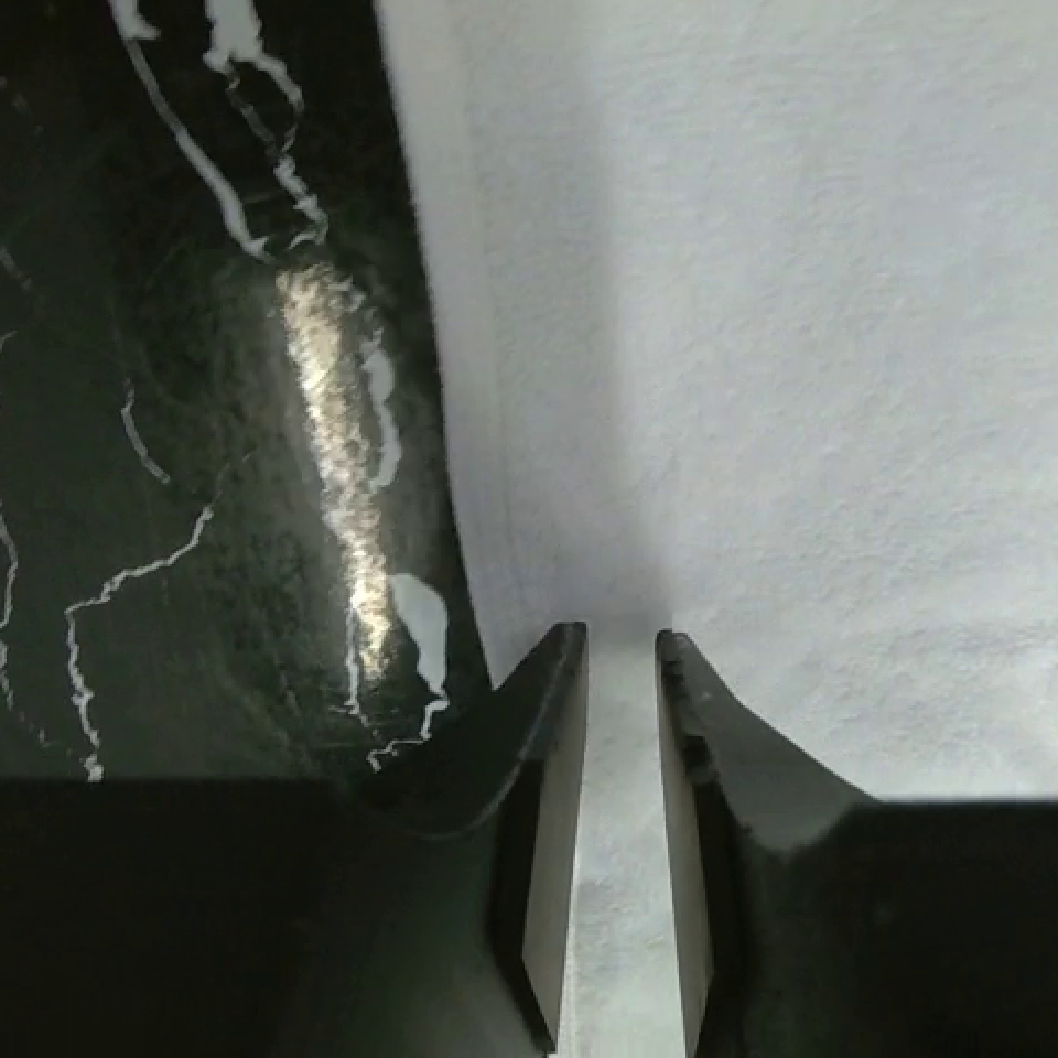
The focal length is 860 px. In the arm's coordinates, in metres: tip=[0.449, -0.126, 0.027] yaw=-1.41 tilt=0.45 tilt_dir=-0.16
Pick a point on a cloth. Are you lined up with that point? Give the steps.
Cloth: at (884, 336)
Where the gripper would land: (609, 605)
Error right in the image ≈ 0.047 m
Error up in the image ≈ 0.050 m
Image right, in the arm's axes = (cos(yaw), sin(yaw)) = (cos(-1.41), sin(-1.41)) = (0.160, -0.987)
Image up, in the arm's axes = (-sin(yaw), cos(yaw)) = (0.987, 0.160)
Move = error right * image right + error up * image up = 0.047 * (0.160, -0.987) + 0.050 * (0.987, 0.160) = (0.057, -0.038) m
Goal = tip + move = (0.449, -0.126) + (0.057, -0.038) = (0.506, -0.164) m
Length of the move = sqrt(0.057^2 + (-0.038)^2) = 0.069 m
Lined up (within 0.02 m)? 0.069 >= 0.02, so no
